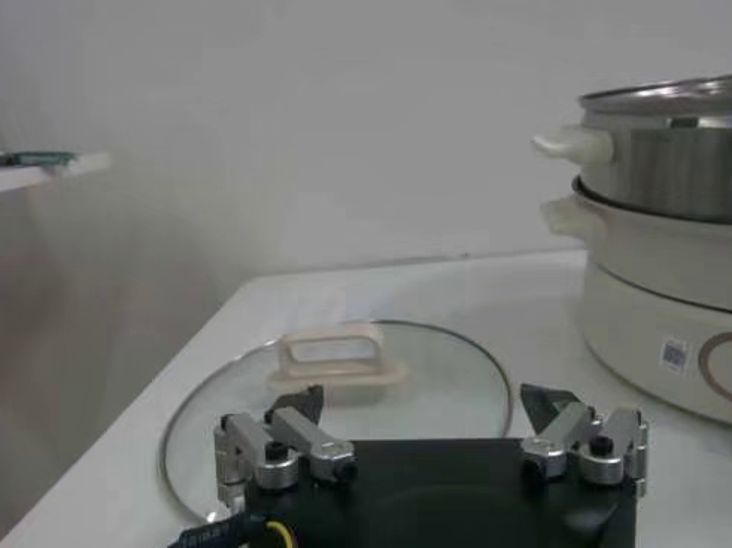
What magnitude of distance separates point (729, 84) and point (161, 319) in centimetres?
80.1

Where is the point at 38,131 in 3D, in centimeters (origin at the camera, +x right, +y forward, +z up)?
(-46.0, 71.7, 20.0)

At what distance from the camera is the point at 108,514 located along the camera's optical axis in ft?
1.097

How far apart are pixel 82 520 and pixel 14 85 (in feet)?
2.059

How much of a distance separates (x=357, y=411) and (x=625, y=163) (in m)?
0.272

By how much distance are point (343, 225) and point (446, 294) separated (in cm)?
19.7

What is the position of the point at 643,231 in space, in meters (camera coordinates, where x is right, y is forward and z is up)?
(0.186, 0.315, 0.028)

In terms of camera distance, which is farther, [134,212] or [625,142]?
[134,212]

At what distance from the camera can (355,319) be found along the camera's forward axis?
0.567 meters

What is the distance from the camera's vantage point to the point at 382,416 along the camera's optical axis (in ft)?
1.264

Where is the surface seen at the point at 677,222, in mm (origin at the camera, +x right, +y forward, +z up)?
(191, 287, 32)

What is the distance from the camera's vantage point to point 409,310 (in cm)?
56.8

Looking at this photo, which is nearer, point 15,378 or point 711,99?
point 711,99

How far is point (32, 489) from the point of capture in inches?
37.91

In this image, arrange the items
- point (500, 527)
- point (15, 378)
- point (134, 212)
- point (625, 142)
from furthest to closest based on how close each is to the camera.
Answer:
point (15, 378) > point (134, 212) > point (625, 142) > point (500, 527)

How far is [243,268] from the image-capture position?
0.755m

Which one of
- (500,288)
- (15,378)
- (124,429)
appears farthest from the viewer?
(15,378)

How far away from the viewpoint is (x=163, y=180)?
28.39 inches

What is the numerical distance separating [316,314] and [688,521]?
0.421 meters

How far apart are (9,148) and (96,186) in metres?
0.128

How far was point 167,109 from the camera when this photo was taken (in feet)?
2.245

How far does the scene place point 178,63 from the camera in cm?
66.1

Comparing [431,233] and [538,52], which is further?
[431,233]
